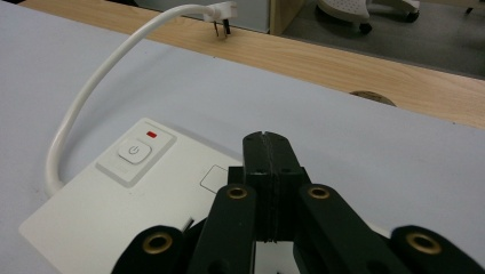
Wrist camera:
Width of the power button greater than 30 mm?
no

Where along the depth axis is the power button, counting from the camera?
approximately 137 mm

